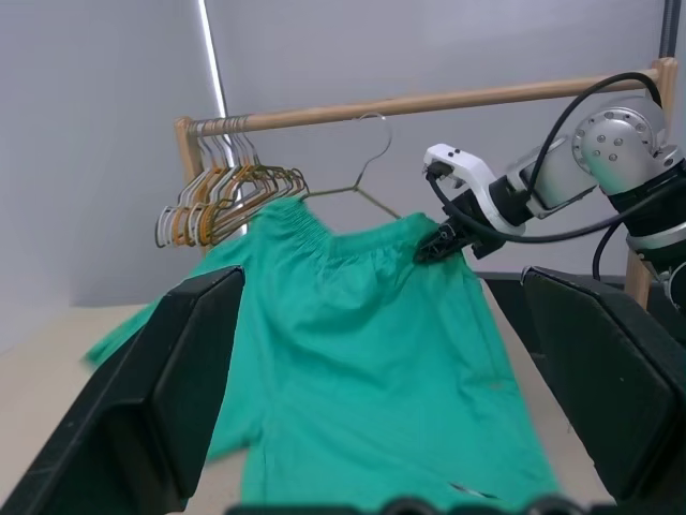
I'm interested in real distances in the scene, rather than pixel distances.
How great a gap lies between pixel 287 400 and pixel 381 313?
128 millimetres

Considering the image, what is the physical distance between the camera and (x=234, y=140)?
0.73m

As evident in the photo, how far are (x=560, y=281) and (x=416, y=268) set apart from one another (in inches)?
14.03

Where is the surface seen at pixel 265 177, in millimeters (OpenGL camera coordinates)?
(-147, 152, -793)

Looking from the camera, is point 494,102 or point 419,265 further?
point 494,102

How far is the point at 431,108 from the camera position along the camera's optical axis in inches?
25.63

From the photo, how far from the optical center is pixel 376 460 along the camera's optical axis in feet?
1.14

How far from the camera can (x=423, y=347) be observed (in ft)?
1.41

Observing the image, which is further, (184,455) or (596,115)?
(596,115)

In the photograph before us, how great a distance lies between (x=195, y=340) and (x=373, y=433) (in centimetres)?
33.6

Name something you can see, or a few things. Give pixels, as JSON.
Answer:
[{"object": "thin wire hanger", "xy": [356, 189]}]

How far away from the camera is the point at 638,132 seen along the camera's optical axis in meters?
0.31

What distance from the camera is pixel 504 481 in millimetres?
323

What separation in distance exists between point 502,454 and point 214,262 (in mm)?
353

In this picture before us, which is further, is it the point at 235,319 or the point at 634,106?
the point at 634,106

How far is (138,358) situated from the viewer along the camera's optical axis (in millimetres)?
64

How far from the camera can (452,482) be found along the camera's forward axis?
1.069 ft

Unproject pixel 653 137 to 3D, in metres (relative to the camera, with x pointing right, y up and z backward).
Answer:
(0.232, 0.091, -0.313)
